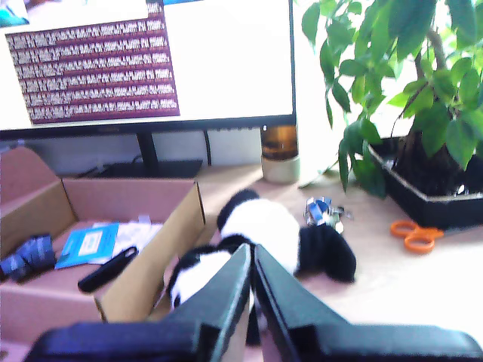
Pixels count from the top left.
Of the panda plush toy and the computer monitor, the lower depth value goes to the panda plush toy.
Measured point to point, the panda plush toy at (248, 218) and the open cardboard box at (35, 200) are two hundred eighty-four millimetres apart.
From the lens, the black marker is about three hundred seventy-one millimetres away.
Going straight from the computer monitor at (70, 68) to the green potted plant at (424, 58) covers four hundred ninety-four millimetres.
